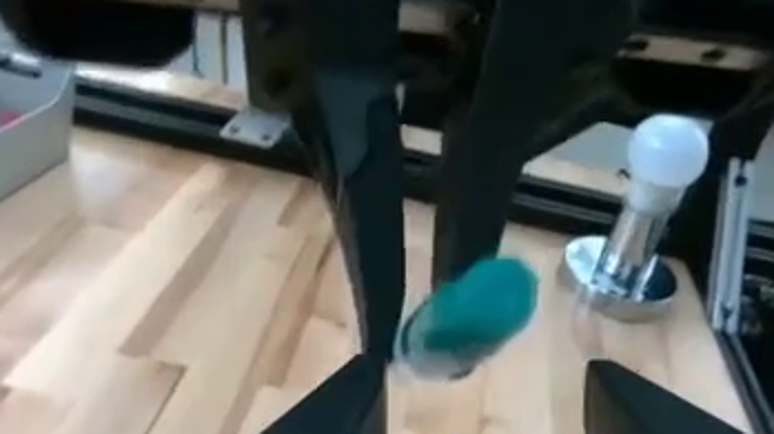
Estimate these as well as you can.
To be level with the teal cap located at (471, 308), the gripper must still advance 2.2 centimeters.
